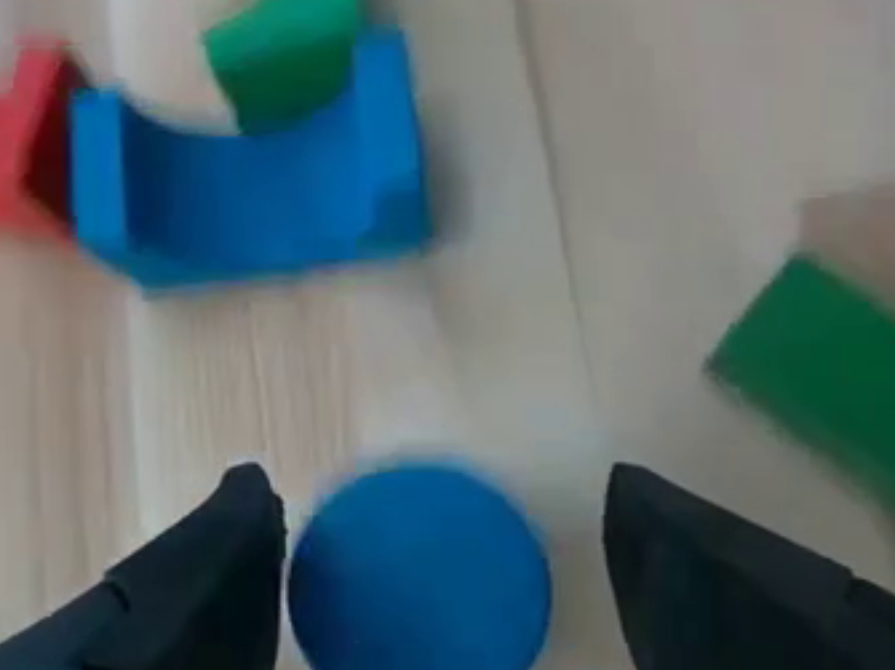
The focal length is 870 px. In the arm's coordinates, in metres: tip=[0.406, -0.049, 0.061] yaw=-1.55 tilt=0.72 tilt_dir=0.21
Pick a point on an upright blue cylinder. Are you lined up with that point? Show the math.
Upright blue cylinder: pixel (418, 593)
Going straight down, the gripper lands at: (443, 514)
Offset right in the image ≈ -0.001 m
Offset up in the image ≈ -0.011 m
Image right, in the arm's axes = (cos(yaw), sin(yaw)) = (cos(-1.55), sin(-1.55)) = (0.021, -1.000)
Image up, in the arm's axes = (-sin(yaw), cos(yaw)) = (1.000, 0.021)
Move = offset right × image right + offset up × image up = -0.001 × (0.021, -1.000) + (-0.011) × (1.000, 0.021) = (-0.011, 0.001) m
Goal = tip + move = (0.406, -0.049) + (-0.011, 0.001) = (0.395, -0.048) m
Length of the move = √((-0.011)² + 0.001²) = 0.011 m
Lined up (within 0.02 m)? 0.011 < 0.02, so yes
